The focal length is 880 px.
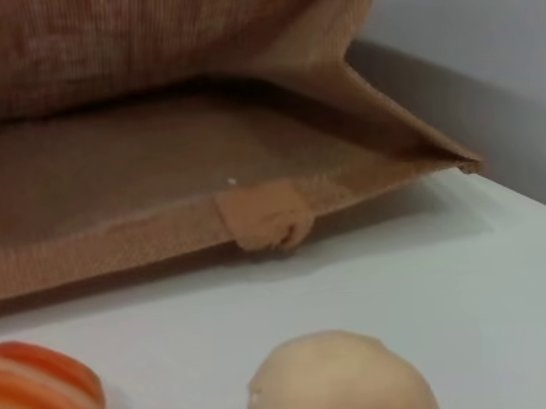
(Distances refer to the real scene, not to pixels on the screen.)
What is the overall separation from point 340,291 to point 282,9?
0.552 feet

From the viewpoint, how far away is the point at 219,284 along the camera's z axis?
36.4 centimetres

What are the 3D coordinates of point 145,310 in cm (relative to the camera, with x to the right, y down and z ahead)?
(-5.0, 4.1, 34.7)

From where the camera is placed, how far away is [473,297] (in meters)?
0.35

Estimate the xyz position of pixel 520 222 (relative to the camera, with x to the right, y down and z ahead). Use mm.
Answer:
(115, 8, 406)

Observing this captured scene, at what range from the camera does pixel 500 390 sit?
30.0 centimetres

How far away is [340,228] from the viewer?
1.321ft

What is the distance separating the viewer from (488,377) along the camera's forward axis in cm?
30.6

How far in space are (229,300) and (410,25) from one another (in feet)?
0.82

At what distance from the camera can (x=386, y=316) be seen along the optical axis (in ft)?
1.12

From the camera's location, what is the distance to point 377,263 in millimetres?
374

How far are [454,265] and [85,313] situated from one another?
6.02 inches

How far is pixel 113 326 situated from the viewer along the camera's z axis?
0.34 m

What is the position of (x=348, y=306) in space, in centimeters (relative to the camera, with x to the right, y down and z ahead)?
(3.0, 4.0, 34.7)

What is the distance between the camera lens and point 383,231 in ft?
1.31

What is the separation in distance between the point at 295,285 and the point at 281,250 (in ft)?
0.10

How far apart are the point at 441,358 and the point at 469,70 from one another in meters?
0.23

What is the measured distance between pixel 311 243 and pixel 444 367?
100 millimetres
